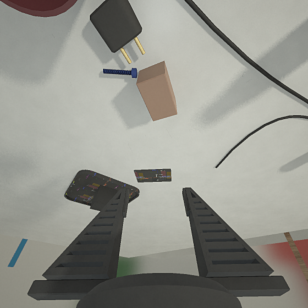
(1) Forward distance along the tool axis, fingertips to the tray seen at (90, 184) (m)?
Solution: ~0.194 m
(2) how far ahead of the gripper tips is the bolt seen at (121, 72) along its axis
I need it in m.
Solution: ~0.126 m
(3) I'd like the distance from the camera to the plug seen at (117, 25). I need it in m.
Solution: ~0.149 m
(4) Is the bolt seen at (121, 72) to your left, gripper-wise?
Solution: yep
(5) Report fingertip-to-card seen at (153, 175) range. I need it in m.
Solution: ~0.237 m
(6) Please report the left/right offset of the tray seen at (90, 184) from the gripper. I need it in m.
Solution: left by 0.167 m
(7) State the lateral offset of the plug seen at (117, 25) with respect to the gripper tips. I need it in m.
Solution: left by 0.036 m
